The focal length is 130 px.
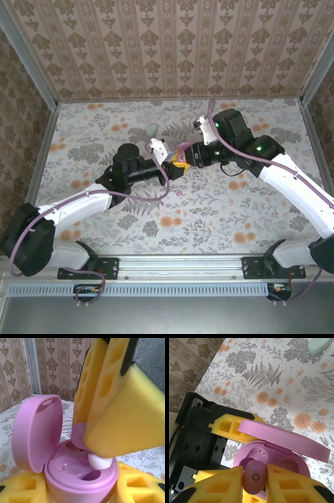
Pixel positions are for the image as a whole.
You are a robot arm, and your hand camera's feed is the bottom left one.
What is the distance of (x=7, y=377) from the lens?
0.61 m

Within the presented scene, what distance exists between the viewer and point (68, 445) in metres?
0.10

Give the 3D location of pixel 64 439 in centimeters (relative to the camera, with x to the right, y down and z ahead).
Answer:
(-6.4, 6.6, 46.1)

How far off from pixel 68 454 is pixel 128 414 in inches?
1.99

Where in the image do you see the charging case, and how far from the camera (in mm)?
(70,484), 57 mm

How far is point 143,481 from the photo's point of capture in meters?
0.07

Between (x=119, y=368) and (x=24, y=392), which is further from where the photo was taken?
(x=24, y=392)

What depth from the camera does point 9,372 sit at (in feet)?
2.02

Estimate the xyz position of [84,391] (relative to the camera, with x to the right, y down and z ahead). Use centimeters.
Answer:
(0.1, -1.7, 7.8)

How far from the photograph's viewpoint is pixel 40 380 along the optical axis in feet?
2.57

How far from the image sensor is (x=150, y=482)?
0.06m

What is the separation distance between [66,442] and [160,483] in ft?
0.20

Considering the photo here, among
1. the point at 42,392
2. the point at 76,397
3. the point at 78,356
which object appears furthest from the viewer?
the point at 42,392

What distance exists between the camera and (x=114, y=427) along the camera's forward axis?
0.05m

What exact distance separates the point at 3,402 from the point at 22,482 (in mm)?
671

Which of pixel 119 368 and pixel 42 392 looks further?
pixel 42 392

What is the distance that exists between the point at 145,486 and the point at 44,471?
50mm

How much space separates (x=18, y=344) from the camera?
2.071ft
